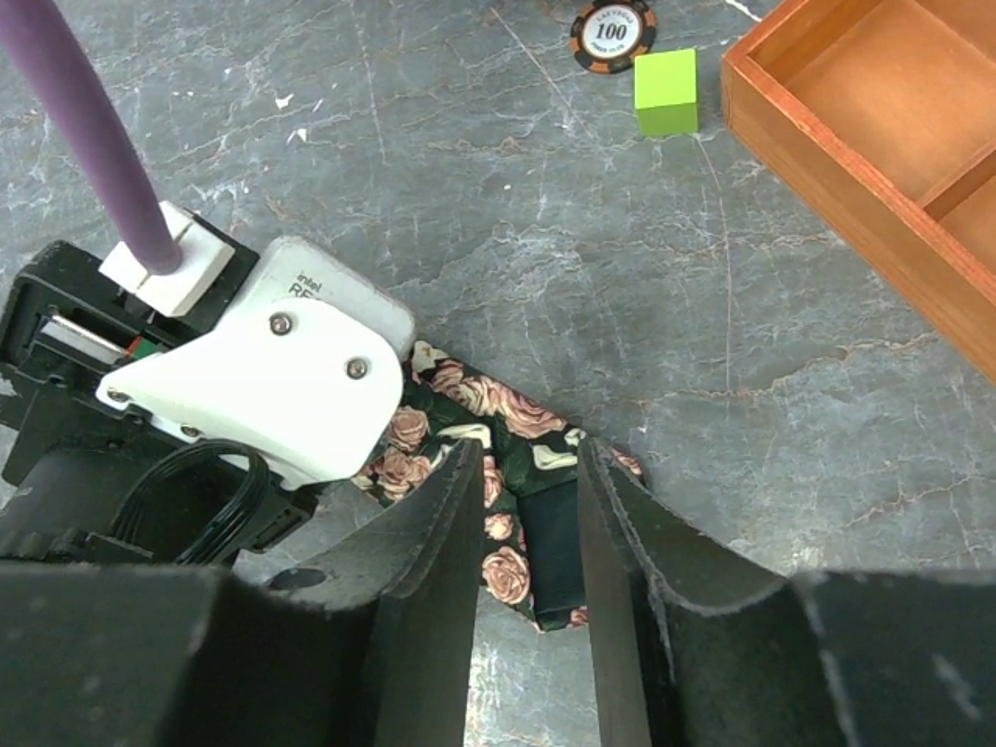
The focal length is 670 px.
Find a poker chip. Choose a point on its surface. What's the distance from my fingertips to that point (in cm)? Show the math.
Where the fingertips would meet: pixel (529, 451), depth ≈ 15.0 cm
Poker chip: pixel (610, 47), depth ≈ 30.7 cm
Forward = object depth - fingertip depth = 30.7 - 15.0 = 15.7 cm
Right of the fingertips ≈ 3.6 cm
Down from the fingertips ≈ -16.7 cm
Distance = √(forward² + right² + down²) = √(15.7² + 3.6² + (-16.7)²) = 23.2 cm
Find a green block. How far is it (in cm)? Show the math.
Position in the image: (662, 69)
Opposite edges: (633, 93), (696, 91)
Size in the image = √((696 - 633)² + (93 - 91)²) = 63 px
True size ≈ 2.5 cm
Distance from the camera = focal length × true size / size in the image = 670 × 2.5 / 63 = 26.6 cm
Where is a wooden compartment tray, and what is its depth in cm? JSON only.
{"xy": [900, 128], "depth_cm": 26.6}
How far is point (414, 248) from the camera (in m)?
0.320
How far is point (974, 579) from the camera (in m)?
0.033
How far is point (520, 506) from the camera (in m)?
0.279
